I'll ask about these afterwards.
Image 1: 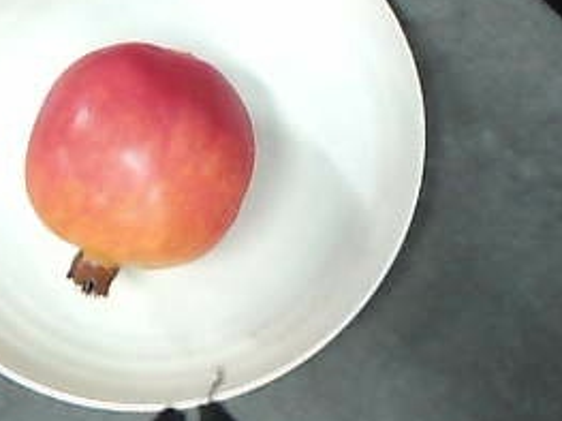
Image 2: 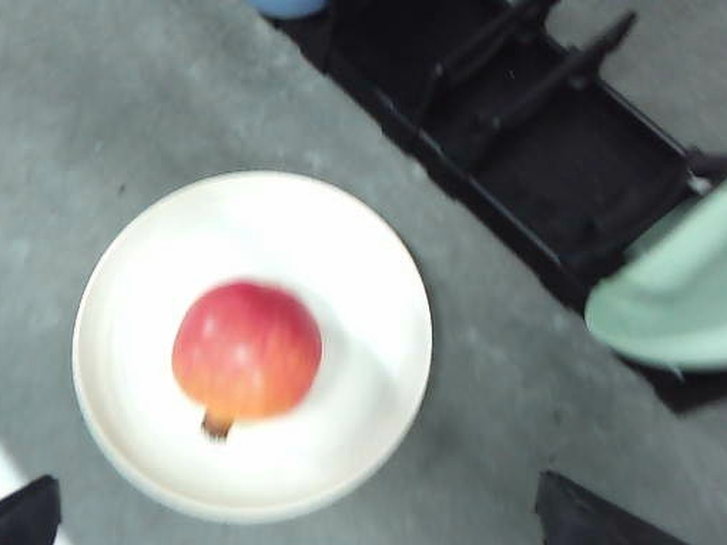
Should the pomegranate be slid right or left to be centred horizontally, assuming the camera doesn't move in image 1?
Right.
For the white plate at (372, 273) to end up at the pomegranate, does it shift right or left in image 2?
Left.
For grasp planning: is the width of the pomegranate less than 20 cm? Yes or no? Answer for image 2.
Yes.
